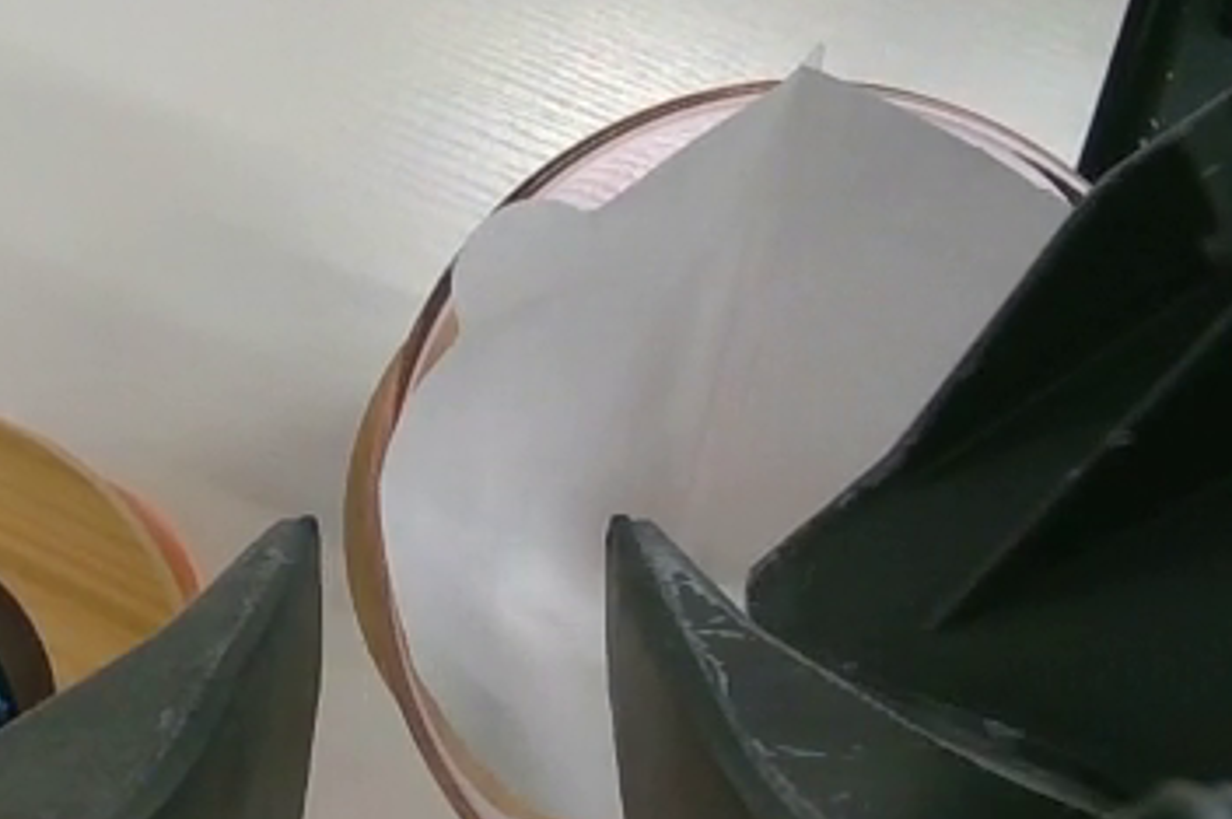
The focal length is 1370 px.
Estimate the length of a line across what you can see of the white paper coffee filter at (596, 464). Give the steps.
Actual size: about 8.9 cm
Edge pixels: (428, 698), (867, 91)
Size in pixels = sqrt((867 - 428)^2 + (698 - 91)^2) = 749 px
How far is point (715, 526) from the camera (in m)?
0.196
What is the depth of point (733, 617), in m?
0.113
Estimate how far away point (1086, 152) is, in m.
0.436
